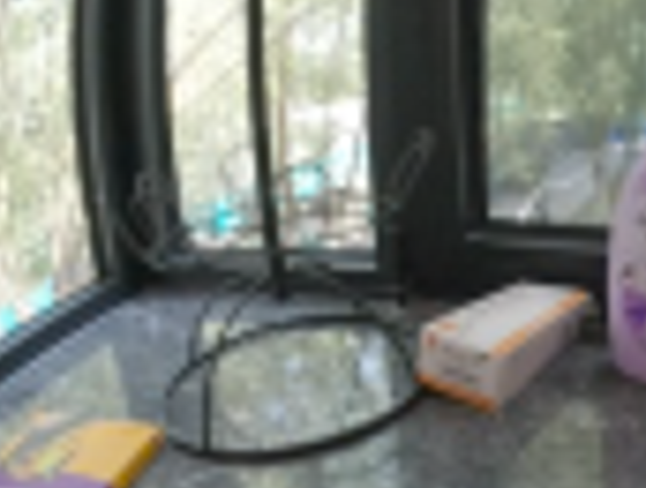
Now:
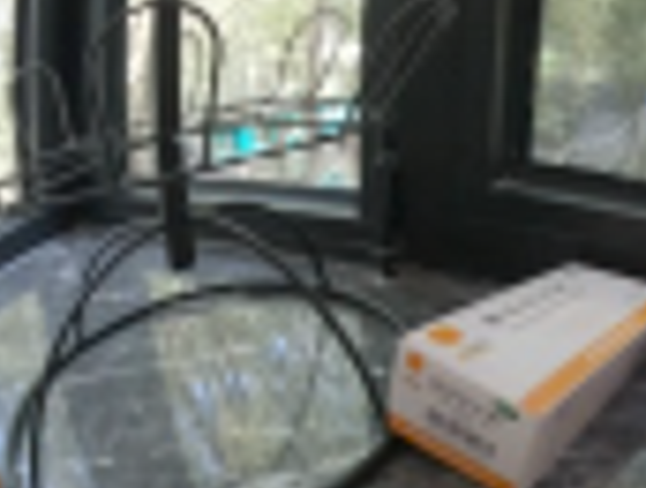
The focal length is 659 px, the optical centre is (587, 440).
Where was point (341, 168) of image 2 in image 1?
[361, 235]
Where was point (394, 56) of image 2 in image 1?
[393, 159]
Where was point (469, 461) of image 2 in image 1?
[466, 392]
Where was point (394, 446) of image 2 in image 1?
[422, 392]
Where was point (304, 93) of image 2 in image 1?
[328, 184]
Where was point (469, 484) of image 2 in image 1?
[466, 408]
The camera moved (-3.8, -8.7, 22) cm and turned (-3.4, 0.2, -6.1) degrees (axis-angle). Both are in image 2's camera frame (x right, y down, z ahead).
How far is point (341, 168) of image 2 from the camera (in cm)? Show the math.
Match in image 1: (361, 235)
Lens distortion: too large to triangulate
Estimated depth: about 47.6 cm
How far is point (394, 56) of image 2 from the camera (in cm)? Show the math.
Match in image 1: (393, 159)
Lens distortion: too large to triangulate
Estimated depth: about 36.3 cm
